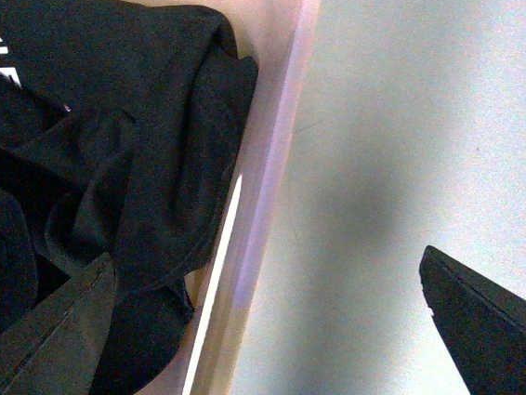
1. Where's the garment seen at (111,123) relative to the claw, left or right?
Horizontally, the garment seen at (111,123) is offset from the gripper to the left.
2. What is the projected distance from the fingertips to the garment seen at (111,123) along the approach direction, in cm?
In the pointing direction, the distance still to close between the jaws and the garment seen at (111,123) is 13.6 cm.
